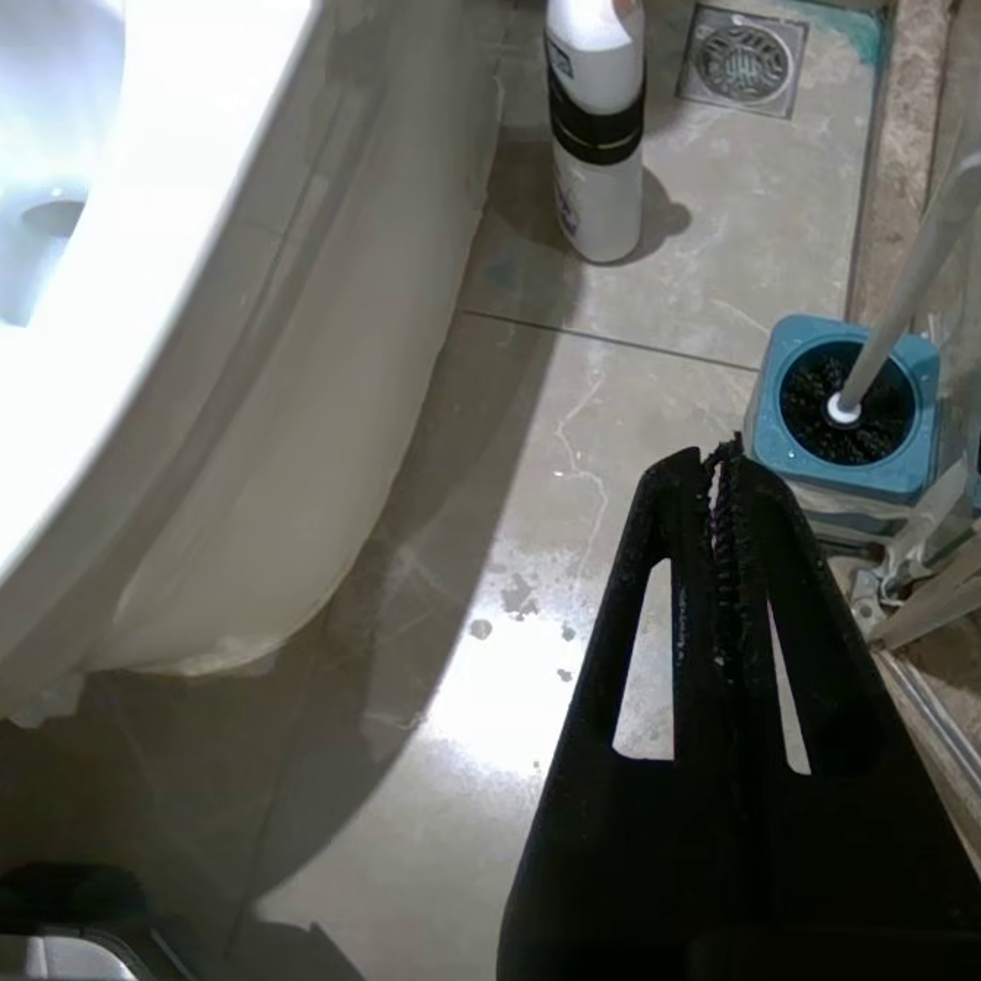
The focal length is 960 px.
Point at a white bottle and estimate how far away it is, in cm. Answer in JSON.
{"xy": [596, 133], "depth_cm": 58.9}
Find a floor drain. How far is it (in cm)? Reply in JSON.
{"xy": [748, 57], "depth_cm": 78.7}
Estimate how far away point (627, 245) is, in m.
0.71
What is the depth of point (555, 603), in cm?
66.1
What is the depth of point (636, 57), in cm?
54.8
